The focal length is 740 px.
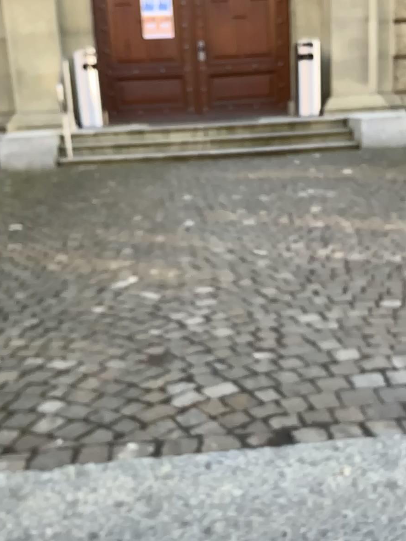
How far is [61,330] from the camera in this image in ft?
9.49

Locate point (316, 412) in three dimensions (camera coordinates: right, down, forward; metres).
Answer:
(0.31, 0.39, 2.00)

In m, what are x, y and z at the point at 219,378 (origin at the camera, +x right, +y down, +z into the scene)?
(0.05, 0.33, 2.27)

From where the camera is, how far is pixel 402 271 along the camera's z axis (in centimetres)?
340

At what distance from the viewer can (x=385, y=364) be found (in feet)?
7.53

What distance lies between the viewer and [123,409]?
210 cm

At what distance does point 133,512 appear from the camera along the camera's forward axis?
156 cm

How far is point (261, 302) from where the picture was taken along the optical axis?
10.1 ft

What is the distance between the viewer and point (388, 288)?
3139mm

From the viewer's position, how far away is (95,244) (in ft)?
14.6

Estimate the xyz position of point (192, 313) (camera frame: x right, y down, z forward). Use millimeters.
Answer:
(-42, 172, 2988)

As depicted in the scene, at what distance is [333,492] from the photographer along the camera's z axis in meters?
1.59
